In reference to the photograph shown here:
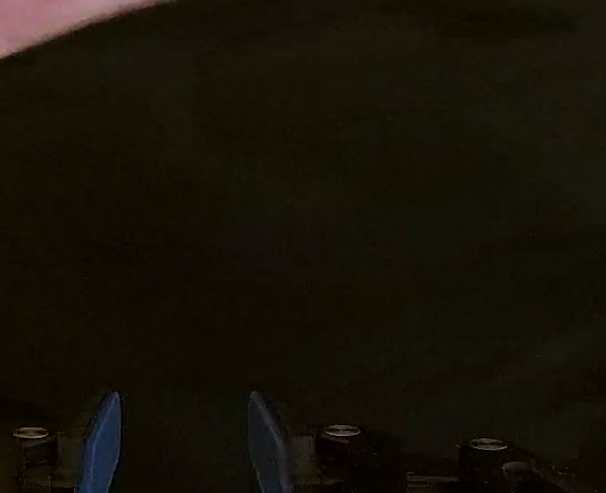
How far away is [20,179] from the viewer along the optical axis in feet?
0.82

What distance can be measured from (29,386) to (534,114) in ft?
0.68

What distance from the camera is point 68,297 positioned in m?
0.23

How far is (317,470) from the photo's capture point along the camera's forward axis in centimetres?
9.6

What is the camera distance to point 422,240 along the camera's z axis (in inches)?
8.74

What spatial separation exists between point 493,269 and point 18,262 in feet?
0.57

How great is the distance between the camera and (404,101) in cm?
23.3

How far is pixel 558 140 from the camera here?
8.84 inches

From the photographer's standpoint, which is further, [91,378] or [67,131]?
[67,131]

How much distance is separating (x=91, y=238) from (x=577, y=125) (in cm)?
18.3

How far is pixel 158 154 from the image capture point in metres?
0.24

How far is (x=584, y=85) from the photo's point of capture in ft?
0.75

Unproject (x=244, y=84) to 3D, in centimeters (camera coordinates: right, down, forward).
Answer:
(-2.1, -6.1, 24.6)

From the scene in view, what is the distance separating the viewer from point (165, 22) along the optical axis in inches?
10.66

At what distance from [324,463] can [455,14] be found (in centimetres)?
20.4

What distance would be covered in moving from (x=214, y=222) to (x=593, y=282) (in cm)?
13.3

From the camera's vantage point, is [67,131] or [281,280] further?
[67,131]

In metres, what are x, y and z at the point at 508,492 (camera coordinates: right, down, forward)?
(0.028, 0.031, 0.080)

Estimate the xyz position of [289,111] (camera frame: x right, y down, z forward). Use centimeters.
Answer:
(-0.4, -4.9, 23.9)
